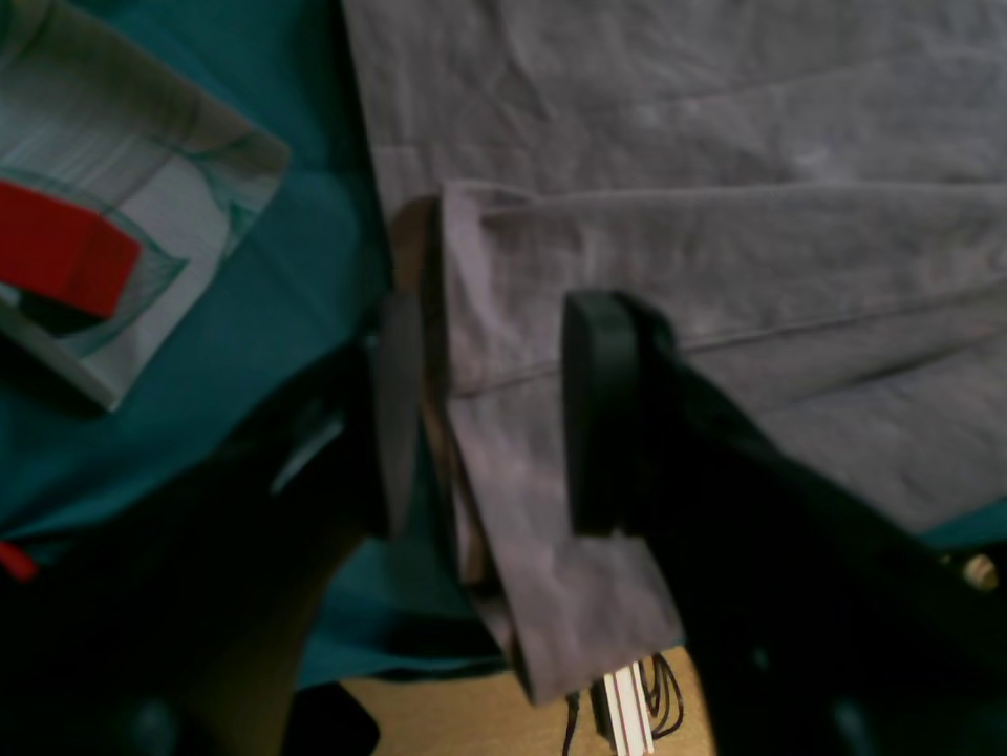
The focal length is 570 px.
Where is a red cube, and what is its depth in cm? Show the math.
Location: (49, 247)
Endpoints: (35, 295), (69, 202)
Span in pixels = sqrt((69 - 35)^2 + (295 - 202)^2) = 99 px
Physical span ≈ 3.0 cm
Distance from the camera = focal length * physical span / span in pixels = 570 * 3.0 / 99 = 17.3 cm
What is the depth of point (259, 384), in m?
0.203
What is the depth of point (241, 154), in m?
0.206
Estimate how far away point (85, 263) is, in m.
0.178
